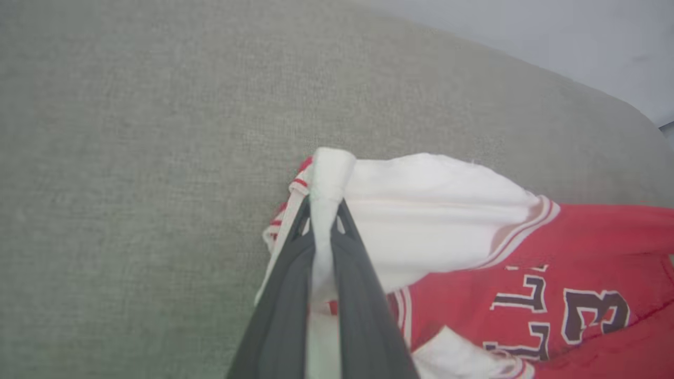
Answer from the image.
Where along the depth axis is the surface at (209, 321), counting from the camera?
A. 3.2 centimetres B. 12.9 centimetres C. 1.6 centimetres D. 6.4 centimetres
B
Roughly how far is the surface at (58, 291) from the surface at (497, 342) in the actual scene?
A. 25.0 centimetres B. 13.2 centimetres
A
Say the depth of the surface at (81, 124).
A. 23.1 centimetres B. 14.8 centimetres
B
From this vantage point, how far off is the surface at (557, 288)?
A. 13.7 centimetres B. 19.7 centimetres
B
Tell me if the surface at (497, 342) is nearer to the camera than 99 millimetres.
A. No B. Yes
A
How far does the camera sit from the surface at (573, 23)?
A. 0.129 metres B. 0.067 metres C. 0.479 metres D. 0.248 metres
C
